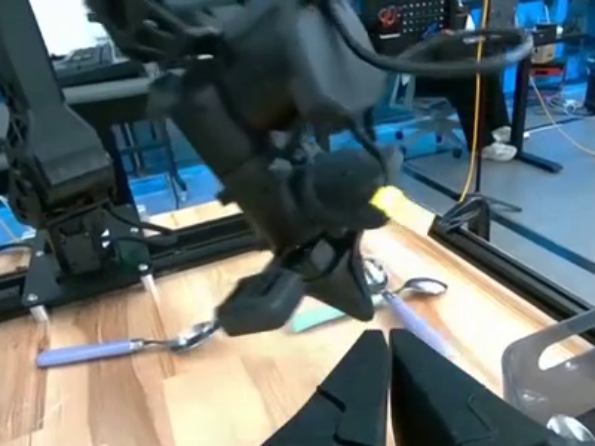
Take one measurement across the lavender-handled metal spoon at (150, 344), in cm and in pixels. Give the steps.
Actual size ≈ 15.3 cm
Edge pixels: (37, 365), (214, 333)
Size in pixels = √((214 - 37)² + (365 - 333)²) = 180 px
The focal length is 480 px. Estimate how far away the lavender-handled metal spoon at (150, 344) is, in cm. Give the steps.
Depth = focal length · actual size / size in pixels = 480 · 15.3 / 180 = 40.8 cm
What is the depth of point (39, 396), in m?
0.384
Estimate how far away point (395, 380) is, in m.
0.085
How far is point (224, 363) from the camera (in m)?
0.403
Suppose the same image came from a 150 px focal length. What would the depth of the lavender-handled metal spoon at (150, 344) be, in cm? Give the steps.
Depth = focal length · actual size / size in pixels = 150 · 15.3 / 180 = 12.8 cm
